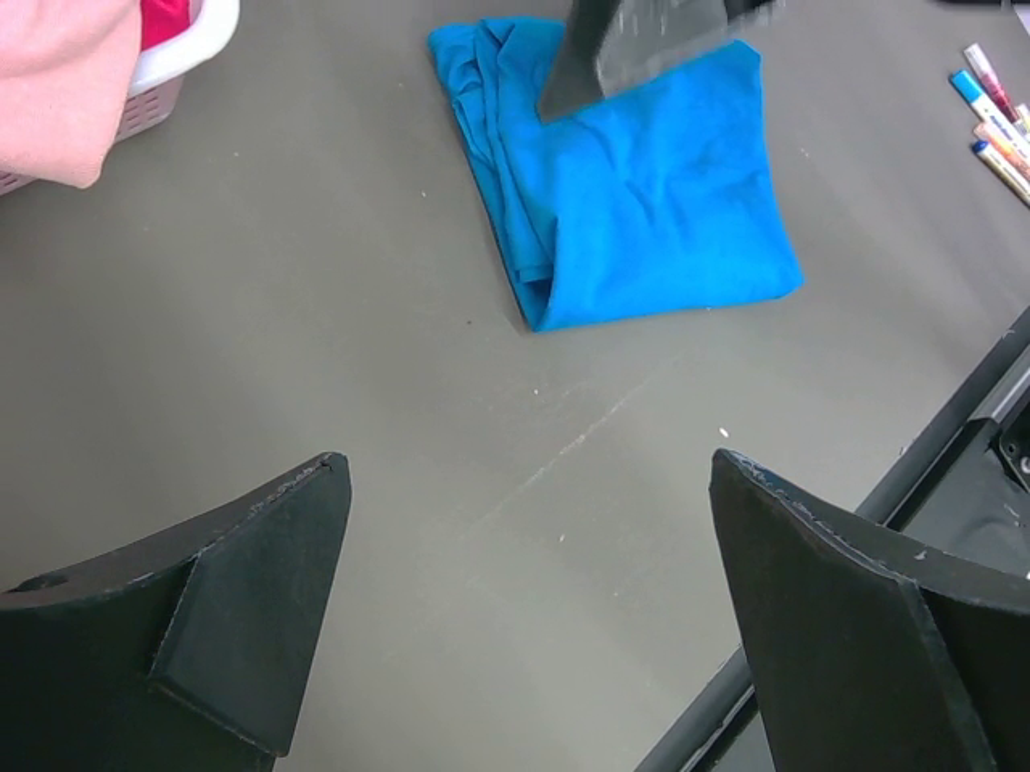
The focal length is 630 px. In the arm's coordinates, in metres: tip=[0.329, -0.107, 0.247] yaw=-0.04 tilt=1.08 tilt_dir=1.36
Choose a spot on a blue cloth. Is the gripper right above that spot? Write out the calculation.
Blue cloth: pixel (631, 208)
Where the gripper would land: (406, 489)
Gap right in the picture ≈ 0.134 m
Gap up in the picture ≈ 0.180 m
Picture right, in the arm's axes = (cos(yaw), sin(yaw)) = (cos(-0.04), sin(-0.04)) = (0.999, -0.040)
Picture up, in the arm's axes = (-sin(yaw), cos(yaw)) = (0.040, 0.999)
Move = gap right × picture right + gap up × picture up = 0.134 × (0.999, -0.040) + 0.180 × (0.040, 0.999) = (0.141, 0.174) m
Target = tip + move = (0.329, -0.107) + (0.141, 0.174) = (0.470, 0.067) m
Distance to move = √(0.141² + 0.174²) = 0.224 m
Lined up (within 0.02 m)? 0.224 ≥ 0.02, so no
